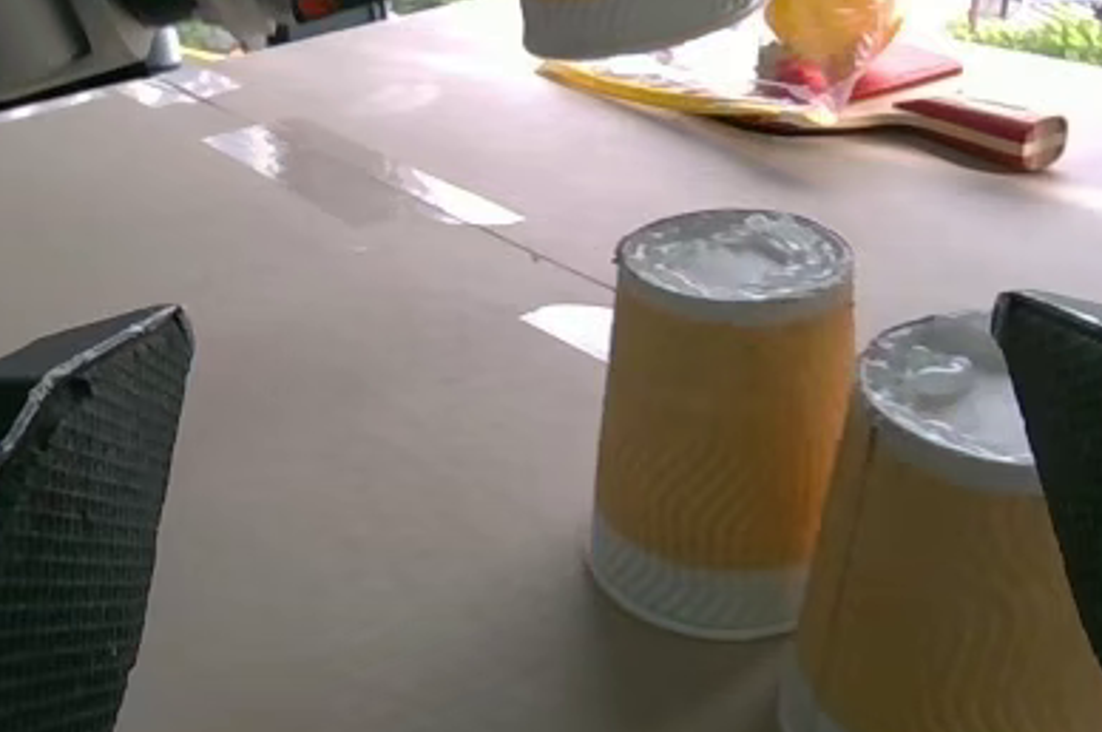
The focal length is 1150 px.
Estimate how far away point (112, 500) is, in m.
0.083
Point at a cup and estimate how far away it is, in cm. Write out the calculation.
Position in the image: (734, 339)
Endpoints: (704, 637), (744, 210)
Apparent span = √((744 − 704)² + (637 − 210)²) = 429 px
Real span ≈ 10.4 cm
Depth = focal length × real span / apparent span = 1150 × 10.4 / 429 = 27.9 cm
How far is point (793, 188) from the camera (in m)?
0.528
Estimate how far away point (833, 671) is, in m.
0.229
